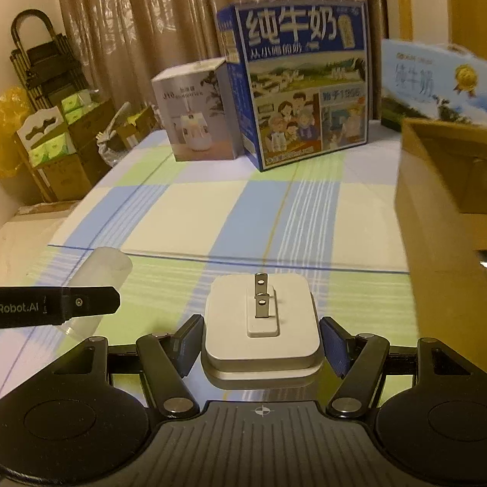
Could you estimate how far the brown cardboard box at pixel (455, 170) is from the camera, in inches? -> I'd say 11.5 in.
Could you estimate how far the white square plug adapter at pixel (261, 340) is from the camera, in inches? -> I'd say 4.6 in.
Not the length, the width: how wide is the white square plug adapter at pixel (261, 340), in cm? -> That'd be about 5.0 cm.
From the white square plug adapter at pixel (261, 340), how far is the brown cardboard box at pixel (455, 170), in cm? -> That's roughly 33.3 cm.
